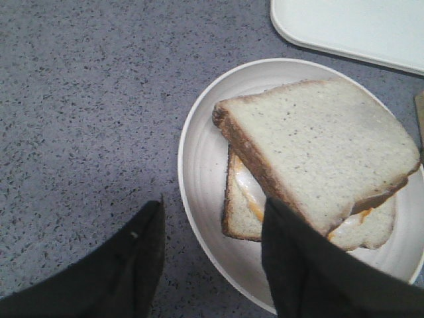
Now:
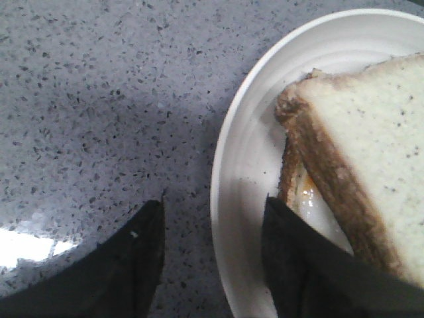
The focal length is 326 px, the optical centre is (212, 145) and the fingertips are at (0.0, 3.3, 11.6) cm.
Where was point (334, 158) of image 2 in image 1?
[243, 137]
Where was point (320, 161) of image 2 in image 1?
[237, 141]
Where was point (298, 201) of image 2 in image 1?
[234, 174]
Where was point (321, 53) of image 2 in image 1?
[245, 88]
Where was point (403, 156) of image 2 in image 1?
[286, 135]
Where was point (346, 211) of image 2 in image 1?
[254, 166]
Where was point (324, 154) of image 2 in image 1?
[238, 136]
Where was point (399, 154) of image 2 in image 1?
[284, 134]
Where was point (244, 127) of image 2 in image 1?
[199, 135]
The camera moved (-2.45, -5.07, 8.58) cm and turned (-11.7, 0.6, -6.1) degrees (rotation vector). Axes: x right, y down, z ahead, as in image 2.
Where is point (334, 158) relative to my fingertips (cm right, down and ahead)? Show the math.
In image 1: (243, 137)
Lens distortion: small
With the camera's turn undone = (243, 137) rotated by (11.7, -0.6, 6.1) degrees = (245, 73)
Parallax in x = 245 - 334 = -89 px
Pixels from centre = 245 - 212 = 33 px
Depth = (focal length × move right - pixels from centre × move ahead) / parallax = (326 × (-2.45) - 33 × 8.58) / (-89) = (-798.7 - 283.14) / (-89) = -1081.84 / (-89) = 12.2 cm
Right of the camera = (x - centre x) × depth / focal length = (334 - 212) × 12.2 / 326 = 4.6 cm
Down from the camera = (y - centre y) × depth / focal length = (158 - 145) × 12.2 / 326 = 0.5 cm
Offset = (right, down, depth) - fingertips = (4.6, 0.5, 12.2) - (0.0, 3.3, 11.6) = (4.6, -2.8, 0.6) cm
Between the fingers? no
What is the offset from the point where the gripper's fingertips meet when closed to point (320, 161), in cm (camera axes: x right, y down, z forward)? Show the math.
In image 1: (237, 141)
Lens distortion: small
With the camera's turn undone = (237, 141) rotated by (11.7, -0.6, 6.1) degrees = (238, 76)
Parallax in y = 76 - 161 = -85 px
Pixels from centre = 76 - 145 = -69 px
Depth = (focal length × move down - pixels from centre × move ahead) / parallax = (326 × (-5.07) - (-69) × 8.58) / (-85) = (-1652.82 - (-592.02)) / (-85) = -1060.8 / (-85) = 12.5 cm
Right of the camera = (x - centre x) × depth / focal length = (320 - 212) × 12.5 / 326 = 4.1 cm
Down from the camera = (y - centre y) × depth / focal length = (161 - 145) × 12.5 / 326 = 0.6 cm
Offset = (right, down, depth) - fingertips = (4.1, 0.6, 12.5) - (0.0, 3.3, 11.6) = (4.1, -2.7, 0.9) cm
Between the fingers? no
